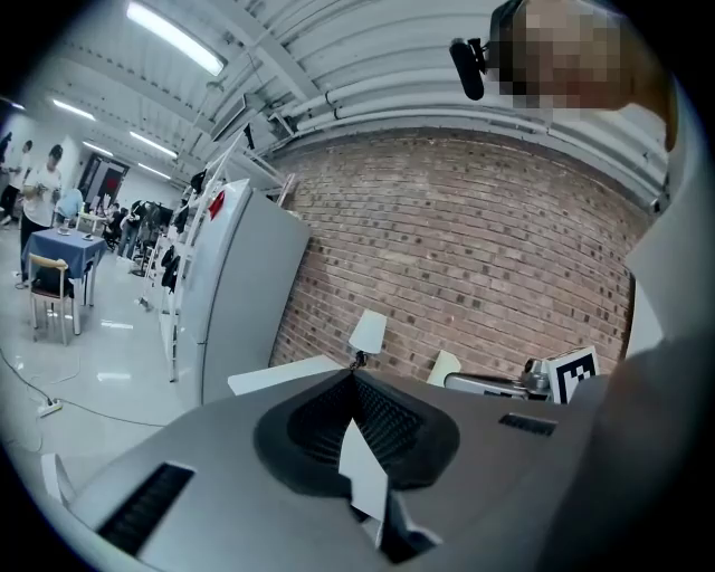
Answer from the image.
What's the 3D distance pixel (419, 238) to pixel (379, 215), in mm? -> 310
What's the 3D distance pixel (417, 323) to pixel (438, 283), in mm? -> 236
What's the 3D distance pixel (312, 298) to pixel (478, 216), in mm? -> 1149
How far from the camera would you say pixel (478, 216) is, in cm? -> 76.9
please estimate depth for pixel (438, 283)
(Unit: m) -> 0.819
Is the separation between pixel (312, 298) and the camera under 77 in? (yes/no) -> yes
